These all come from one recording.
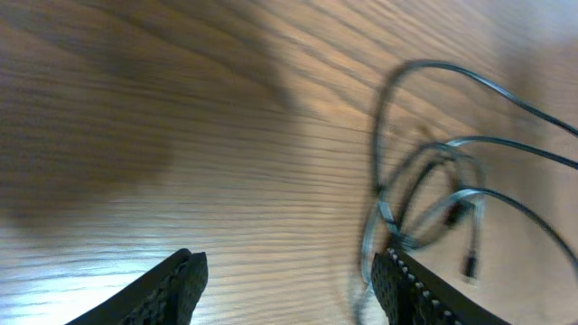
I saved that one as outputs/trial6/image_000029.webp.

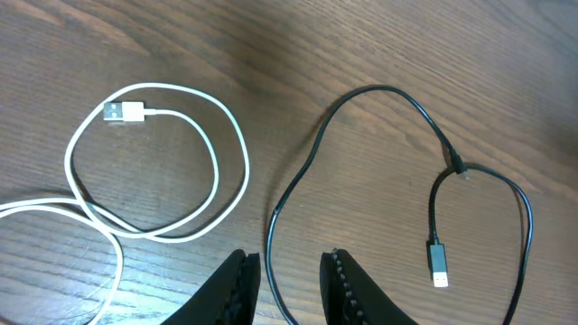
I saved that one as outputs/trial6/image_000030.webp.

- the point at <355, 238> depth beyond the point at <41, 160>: 7 cm.
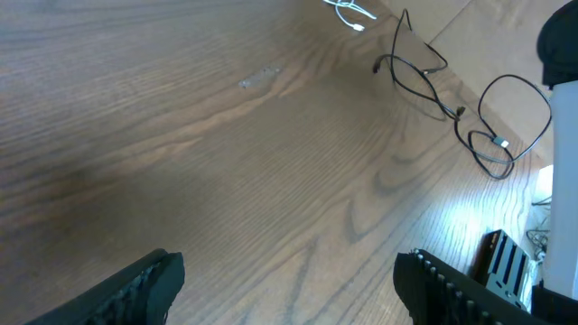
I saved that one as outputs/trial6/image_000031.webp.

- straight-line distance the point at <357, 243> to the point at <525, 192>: 46 cm.
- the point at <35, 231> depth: 25 cm.
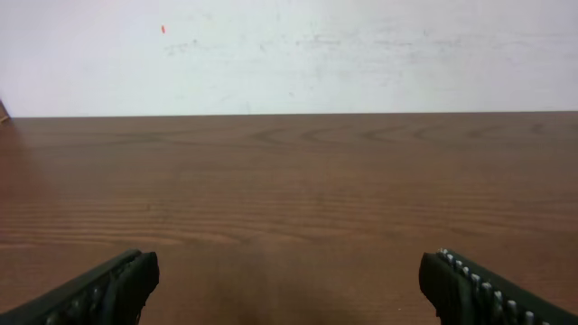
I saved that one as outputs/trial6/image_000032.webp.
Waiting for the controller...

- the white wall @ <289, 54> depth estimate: 55 cm.
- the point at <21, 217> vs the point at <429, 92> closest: The point at <21, 217>.
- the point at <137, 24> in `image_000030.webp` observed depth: 22 cm.
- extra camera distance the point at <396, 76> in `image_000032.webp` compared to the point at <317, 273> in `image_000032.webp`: 30 cm.
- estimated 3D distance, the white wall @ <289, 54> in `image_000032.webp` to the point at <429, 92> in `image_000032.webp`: 30 cm.
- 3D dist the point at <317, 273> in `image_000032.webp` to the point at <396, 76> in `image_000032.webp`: 45 cm.
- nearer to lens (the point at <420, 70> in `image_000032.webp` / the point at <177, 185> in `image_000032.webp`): The point at <177, 185> in `image_000032.webp`.
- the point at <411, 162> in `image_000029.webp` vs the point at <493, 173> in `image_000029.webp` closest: The point at <411, 162> in `image_000029.webp`.
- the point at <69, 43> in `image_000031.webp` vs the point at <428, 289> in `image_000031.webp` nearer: The point at <428, 289> in `image_000031.webp`.
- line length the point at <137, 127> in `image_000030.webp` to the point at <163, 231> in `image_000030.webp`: 8 cm.
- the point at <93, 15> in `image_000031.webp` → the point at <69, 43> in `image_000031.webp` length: 6 cm.
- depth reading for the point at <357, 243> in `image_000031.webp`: 37 cm.
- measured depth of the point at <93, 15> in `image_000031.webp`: 38 cm.
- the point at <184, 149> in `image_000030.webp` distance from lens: 22 cm.
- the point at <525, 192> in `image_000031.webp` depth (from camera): 60 cm.
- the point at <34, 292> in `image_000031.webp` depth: 23 cm.
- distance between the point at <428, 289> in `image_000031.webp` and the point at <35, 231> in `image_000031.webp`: 31 cm.
